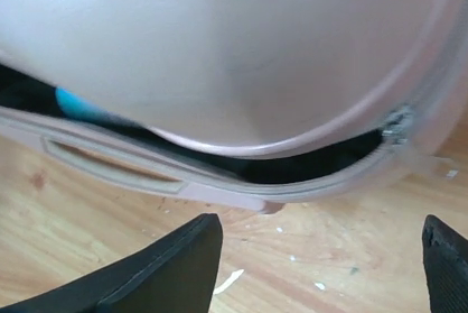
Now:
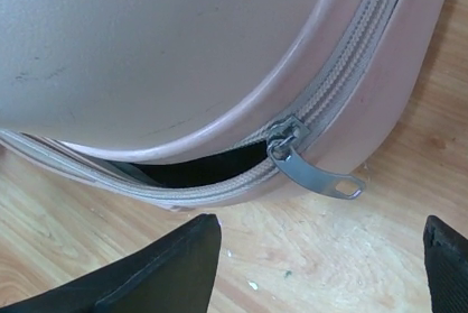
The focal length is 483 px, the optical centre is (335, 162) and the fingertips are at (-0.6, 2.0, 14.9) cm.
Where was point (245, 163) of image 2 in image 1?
[357, 153]
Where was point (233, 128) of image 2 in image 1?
[361, 116]
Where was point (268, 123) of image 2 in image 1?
[384, 113]
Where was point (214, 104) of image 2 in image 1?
[354, 99]
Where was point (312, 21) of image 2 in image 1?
[431, 22]
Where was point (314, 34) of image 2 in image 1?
[434, 34]
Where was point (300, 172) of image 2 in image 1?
[409, 156]
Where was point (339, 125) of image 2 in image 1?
[440, 112]
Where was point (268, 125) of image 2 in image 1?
[384, 114]
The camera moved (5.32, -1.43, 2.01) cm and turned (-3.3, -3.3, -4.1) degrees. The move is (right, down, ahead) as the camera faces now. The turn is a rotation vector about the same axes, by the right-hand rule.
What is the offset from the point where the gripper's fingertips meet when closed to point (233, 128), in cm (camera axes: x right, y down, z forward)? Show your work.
In image 1: (361, 116)
Lens distortion: small
Corrected for the turn = (361, 116) rotated by (3.3, 3.3, 4.1) degrees = (394, 90)
Disparity in x = 394 - 233 = 161 px
Pixels from centre = 394 - 335 = 59 px
Depth = (focal length · move right - pixels from centre · move ahead) / disparity = (483 · 5.32 - 59 · 2.01) / 161 = (2569.56 - 118.59) / 161 = 2450.97 / 161 = 15.2 cm
Right of the camera = (x - centre x) · depth / focal length = (233 - 335) · 15.2 / 483 = -3.2 cm
Down from the camera = (y - centre y) · depth / focal length = (128 - 162) · 15.2 / 483 = -1.1 cm
Offset = (right, down, depth) - fingertips = (-3.2, -1.1, 15.2) - (-0.6, 2.0, 14.9) = (-2.6, -3.1, 0.3) cm
If I closed now, would that point be between the fingertips? no
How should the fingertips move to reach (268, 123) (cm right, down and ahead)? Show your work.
In image 1: (384, 113)
Lens distortion: small
Corrected for the turn = (384, 113) rotated by (3.3, 3.3, 4.1) degrees = (417, 89)
Disparity in x = 417 - 268 = 149 px
Pixels from centre = 417 - 335 = 82 px
Depth = (focal length · move right - pixels from centre · move ahead) / disparity = (483 · 5.32 - 82 · 2.01) / 149 = (2569.56 - 164.82) / 149 = 2404.74 / 149 = 16.1 cm
Right of the camera = (x - centre x) · depth / focal length = (268 - 335) · 16.1 / 483 = -2.2 cm
Down from the camera = (y - centre y) · depth / focal length = (123 - 162) · 16.1 / 483 = -1.3 cm
Offset = (right, down, depth) - fingertips = (-2.2, -1.3, 16.1) - (-0.6, 2.0, 14.9) = (-1.6, -3.3, 1.2) cm
If I closed now, would that point be between the fingertips? no
